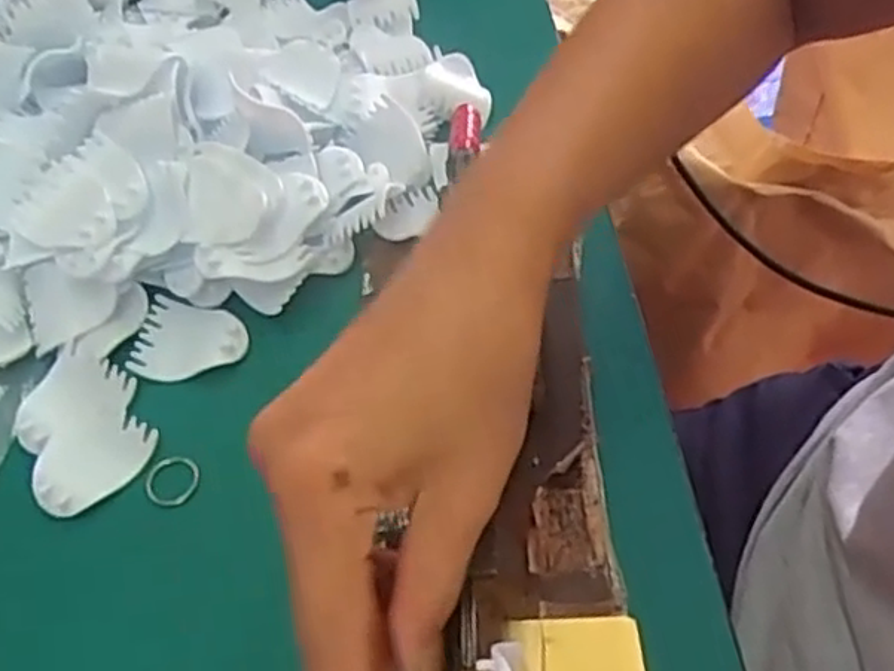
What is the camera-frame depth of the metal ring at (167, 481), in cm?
36.8
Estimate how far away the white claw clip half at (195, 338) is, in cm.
40.5
